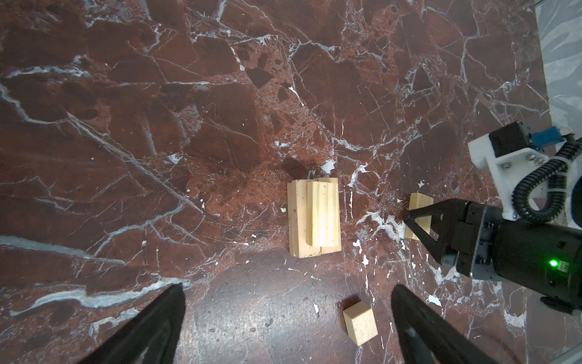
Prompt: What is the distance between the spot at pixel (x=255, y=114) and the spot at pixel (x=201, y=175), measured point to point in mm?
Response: 89 millimetres

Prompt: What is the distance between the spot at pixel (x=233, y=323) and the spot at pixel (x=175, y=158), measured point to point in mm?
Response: 168 millimetres

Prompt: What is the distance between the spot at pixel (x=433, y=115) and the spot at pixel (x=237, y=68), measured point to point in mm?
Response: 309 millimetres

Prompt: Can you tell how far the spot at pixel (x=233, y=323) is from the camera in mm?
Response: 210 millimetres

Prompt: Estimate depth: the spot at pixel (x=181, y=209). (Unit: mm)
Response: 204 millimetres

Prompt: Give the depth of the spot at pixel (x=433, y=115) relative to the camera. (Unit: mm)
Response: 331 millimetres

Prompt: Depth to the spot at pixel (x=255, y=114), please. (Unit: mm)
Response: 237 millimetres

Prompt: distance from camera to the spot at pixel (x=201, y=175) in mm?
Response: 212 millimetres

